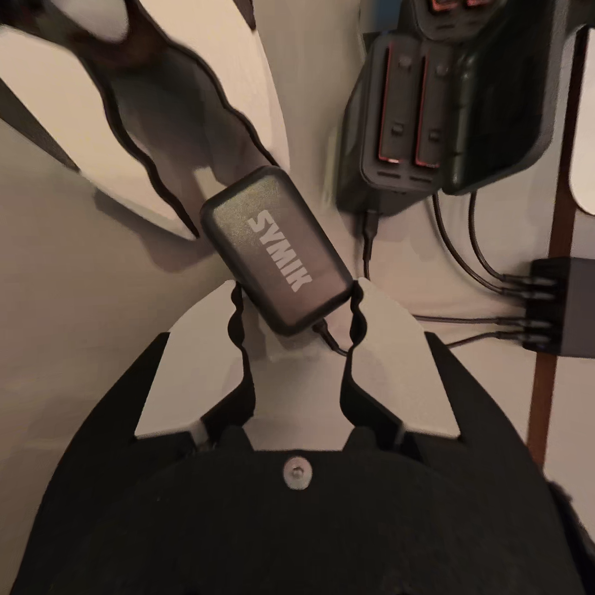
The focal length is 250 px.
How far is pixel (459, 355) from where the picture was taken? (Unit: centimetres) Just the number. 19.1
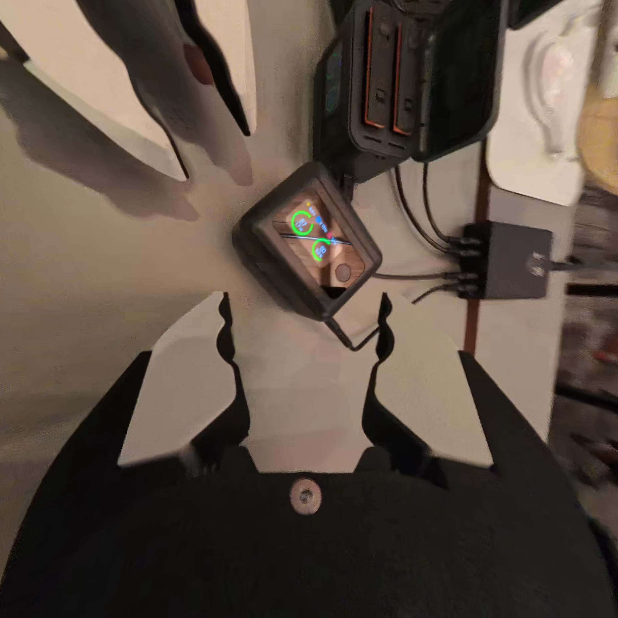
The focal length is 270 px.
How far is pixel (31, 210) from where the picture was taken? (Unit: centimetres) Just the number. 13.1
